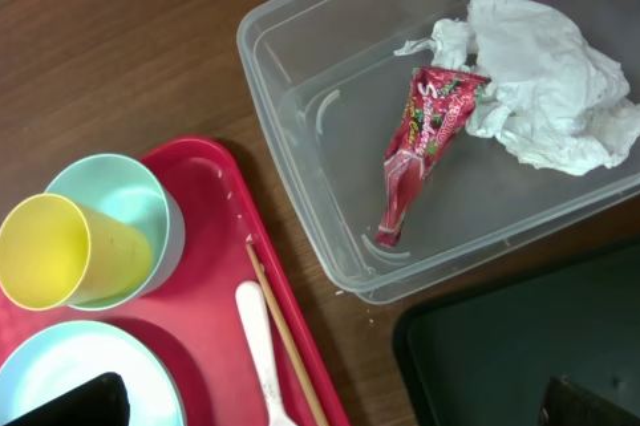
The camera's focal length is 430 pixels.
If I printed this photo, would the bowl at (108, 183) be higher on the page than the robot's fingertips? yes
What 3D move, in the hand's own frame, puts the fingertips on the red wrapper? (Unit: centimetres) right by 7.9 cm / up by 4.1 cm / forward by 25.4 cm
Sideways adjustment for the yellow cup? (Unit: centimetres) left by 19.9 cm
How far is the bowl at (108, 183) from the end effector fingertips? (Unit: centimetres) about 32.8 cm
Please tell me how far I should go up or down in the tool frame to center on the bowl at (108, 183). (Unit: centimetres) down by 3.5 cm
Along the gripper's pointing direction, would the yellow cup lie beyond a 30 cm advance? no
